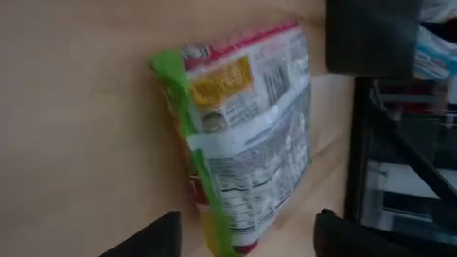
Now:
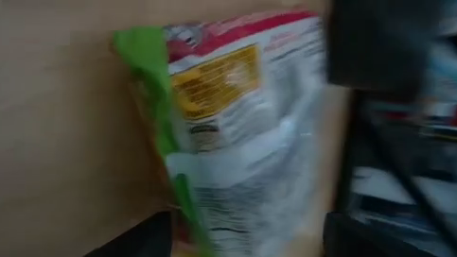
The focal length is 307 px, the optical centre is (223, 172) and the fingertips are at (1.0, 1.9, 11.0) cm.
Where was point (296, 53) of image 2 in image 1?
[283, 58]
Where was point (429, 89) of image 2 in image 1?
[417, 70]
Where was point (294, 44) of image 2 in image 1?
[281, 51]
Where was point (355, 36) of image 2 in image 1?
[347, 30]
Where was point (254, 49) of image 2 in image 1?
[247, 58]
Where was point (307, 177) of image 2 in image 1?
[301, 154]
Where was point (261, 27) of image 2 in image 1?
[253, 42]
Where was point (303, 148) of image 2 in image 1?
[294, 130]
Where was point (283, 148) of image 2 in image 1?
[272, 128]
